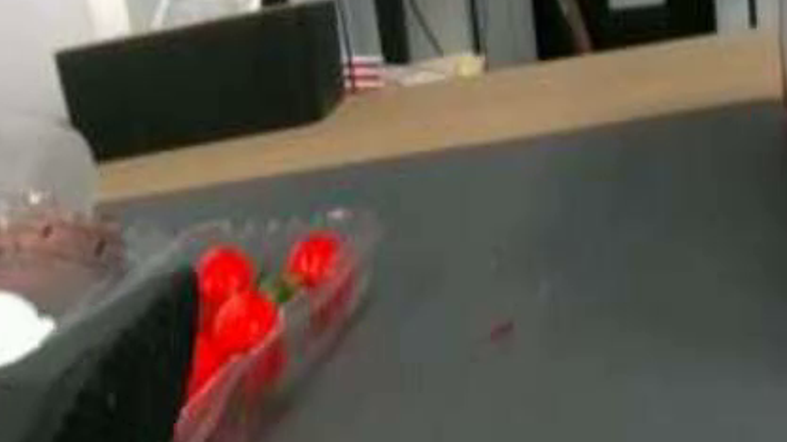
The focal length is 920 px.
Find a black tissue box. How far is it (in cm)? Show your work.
Location: (261, 70)
Edge pixels: (68, 106), (341, 55)
Size in pixels = sqrt((341 - 68)**2 + (106 - 55)**2) = 278 px
True size ~ 24.2 cm
Depth = focal length * true size / size in pixels = 920 * 24.2 / 278 = 80.1 cm
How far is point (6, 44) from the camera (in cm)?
89.0
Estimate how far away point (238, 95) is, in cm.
79.2
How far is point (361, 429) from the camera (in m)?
0.315
